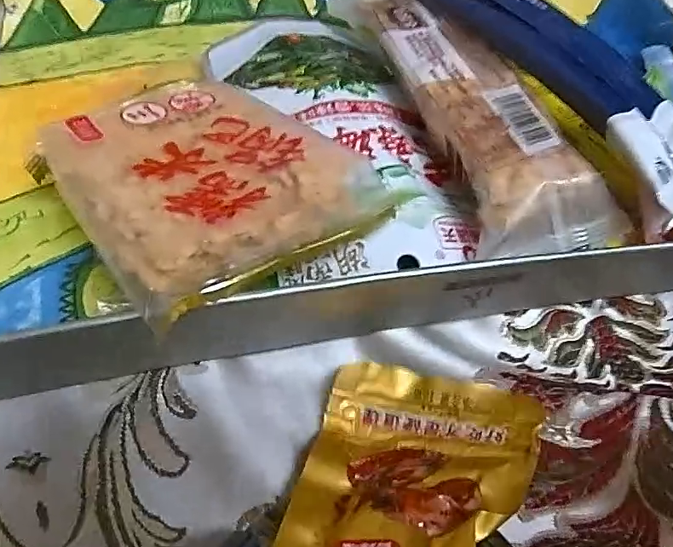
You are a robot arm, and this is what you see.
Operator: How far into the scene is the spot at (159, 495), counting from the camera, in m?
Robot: 0.163 m
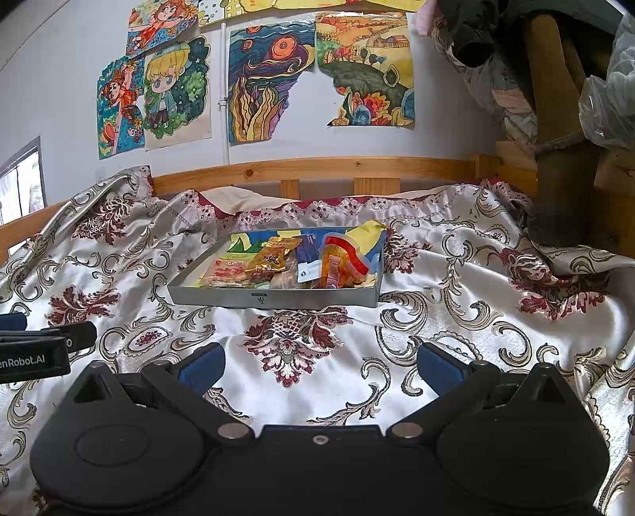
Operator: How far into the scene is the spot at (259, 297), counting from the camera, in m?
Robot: 0.426 m
